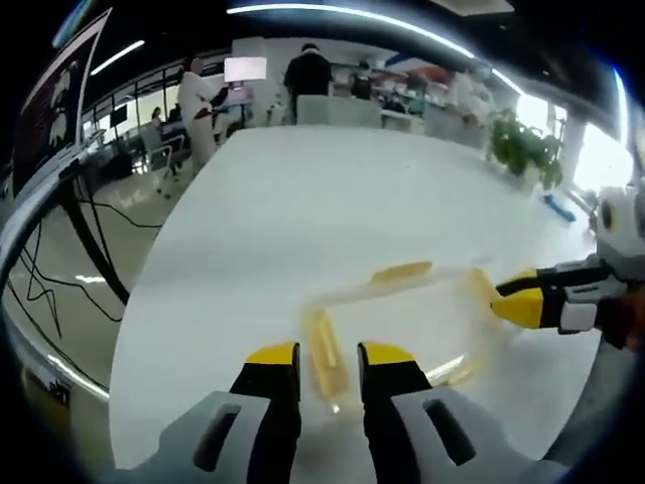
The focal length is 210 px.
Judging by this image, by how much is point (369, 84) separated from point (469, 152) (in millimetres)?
3137

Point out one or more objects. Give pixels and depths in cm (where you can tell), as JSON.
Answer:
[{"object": "large white table", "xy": [302, 222], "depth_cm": 27.0}, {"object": "clear plastic food container", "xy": [403, 323]}, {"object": "potted plant", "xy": [524, 146]}]

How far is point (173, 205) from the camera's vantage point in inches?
67.82

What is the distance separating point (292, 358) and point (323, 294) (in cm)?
9.7

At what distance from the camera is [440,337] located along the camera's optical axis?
150mm

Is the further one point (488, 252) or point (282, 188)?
point (282, 188)

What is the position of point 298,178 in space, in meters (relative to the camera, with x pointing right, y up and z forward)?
(-0.055, 0.118, 0.380)

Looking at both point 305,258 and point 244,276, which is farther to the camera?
point 305,258

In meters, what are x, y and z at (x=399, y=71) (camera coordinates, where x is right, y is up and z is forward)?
(1.541, 3.717, 3.319)

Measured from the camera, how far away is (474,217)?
1.039ft

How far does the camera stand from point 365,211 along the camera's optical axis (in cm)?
30.0

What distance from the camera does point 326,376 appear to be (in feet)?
0.420

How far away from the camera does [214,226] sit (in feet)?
0.847

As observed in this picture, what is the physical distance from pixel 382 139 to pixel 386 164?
354 mm

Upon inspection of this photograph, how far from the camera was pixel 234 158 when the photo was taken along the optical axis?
49.2cm

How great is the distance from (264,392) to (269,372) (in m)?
0.013

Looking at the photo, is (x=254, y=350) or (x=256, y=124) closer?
(x=254, y=350)

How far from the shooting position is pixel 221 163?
1.517 feet
